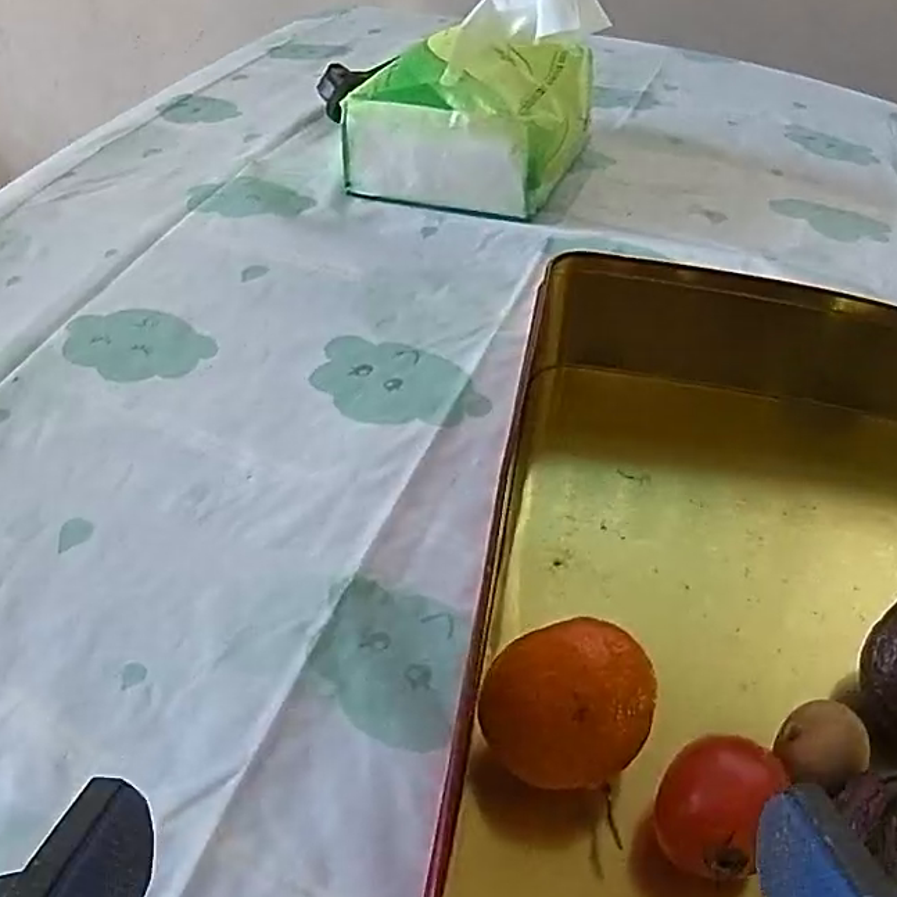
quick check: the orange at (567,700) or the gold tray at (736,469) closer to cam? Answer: That's the orange.
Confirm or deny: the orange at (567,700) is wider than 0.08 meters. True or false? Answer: False.
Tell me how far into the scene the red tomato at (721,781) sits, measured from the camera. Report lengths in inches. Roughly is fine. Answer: It's 7 inches away.
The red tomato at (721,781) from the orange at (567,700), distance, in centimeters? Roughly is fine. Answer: I get 4 centimeters.
